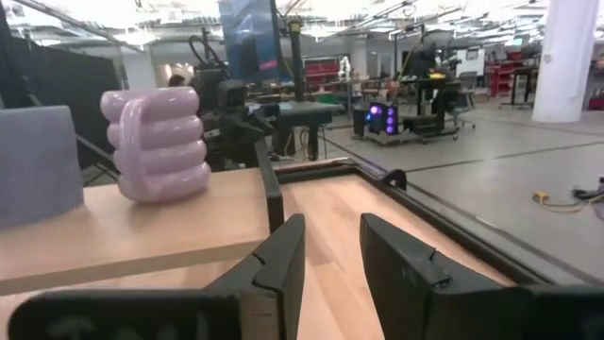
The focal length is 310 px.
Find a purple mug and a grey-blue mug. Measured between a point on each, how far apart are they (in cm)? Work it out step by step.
Purple mug: at (155, 142), depth ≈ 25.9 cm
Grey-blue mug: at (39, 165), depth ≈ 26.1 cm
Offset in the image plane ≈ 10.4 cm
Depth offset = 26.1 − 25.9 = 0.2 cm
Distance = √(offset in the image plane² + depth offset²) = √(10.4² + 0.2²) = 10.4 cm
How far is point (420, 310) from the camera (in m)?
0.062
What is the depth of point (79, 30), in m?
4.334
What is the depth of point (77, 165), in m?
0.306
